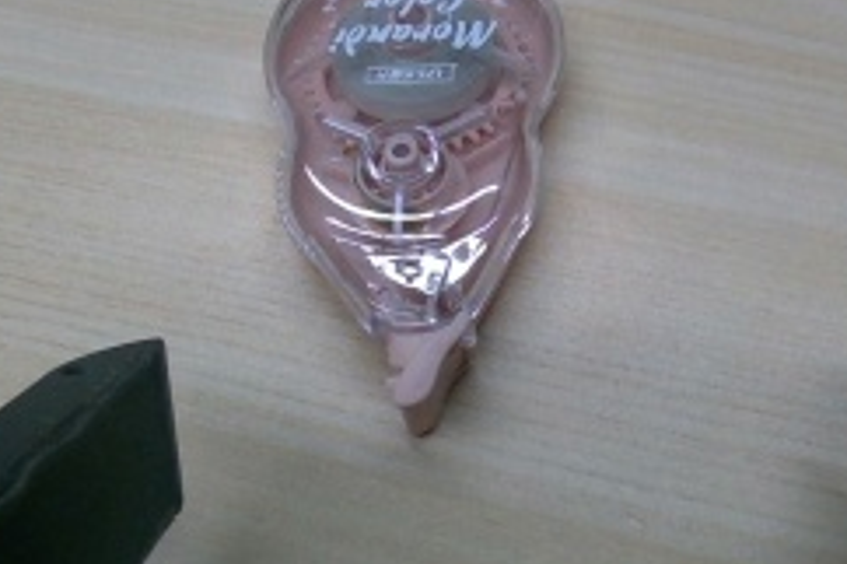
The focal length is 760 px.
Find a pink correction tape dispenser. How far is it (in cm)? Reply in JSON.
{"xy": [418, 29], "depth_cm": 12.5}
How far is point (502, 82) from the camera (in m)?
0.122
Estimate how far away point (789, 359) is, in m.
0.113
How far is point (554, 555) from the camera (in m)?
0.101
